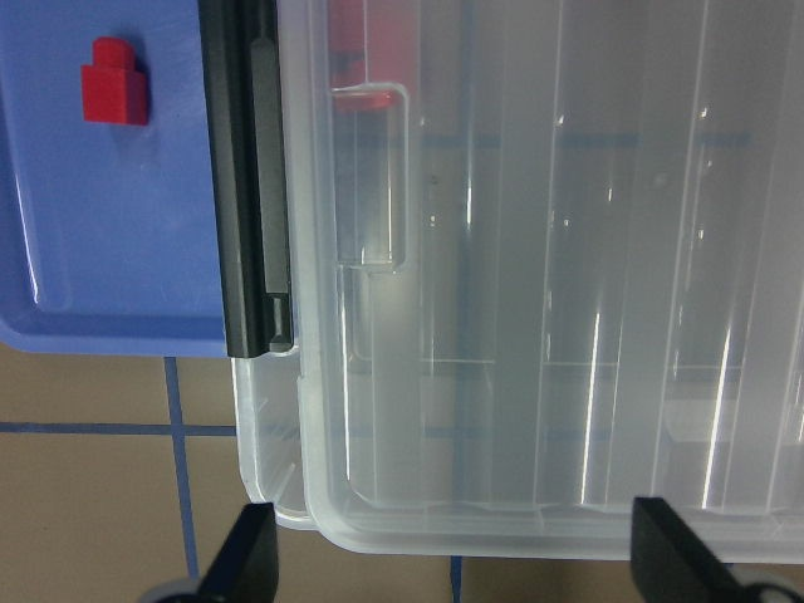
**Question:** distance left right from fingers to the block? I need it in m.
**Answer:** left 0.212 m

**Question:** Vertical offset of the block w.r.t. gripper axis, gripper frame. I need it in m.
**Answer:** up 0.178 m

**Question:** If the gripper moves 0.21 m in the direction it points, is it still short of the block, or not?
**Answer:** yes

